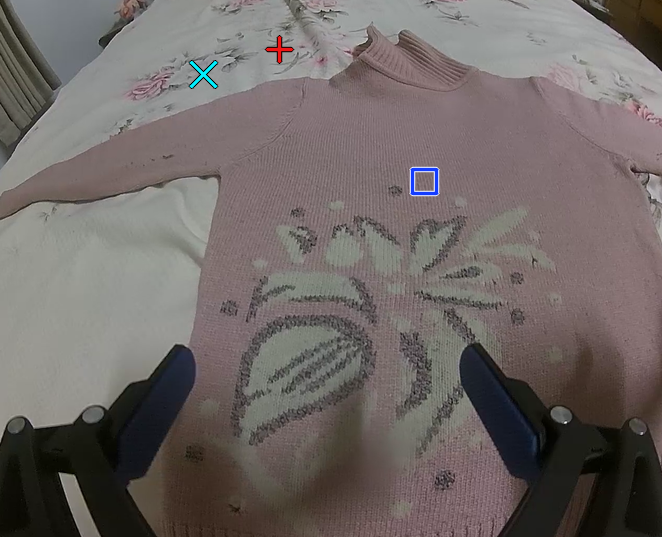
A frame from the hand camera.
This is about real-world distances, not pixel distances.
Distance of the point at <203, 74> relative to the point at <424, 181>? About 40.8cm.
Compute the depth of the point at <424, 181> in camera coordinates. About 26.4cm.
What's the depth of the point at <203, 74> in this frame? About 42.4cm.
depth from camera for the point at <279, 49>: About 44.0cm.
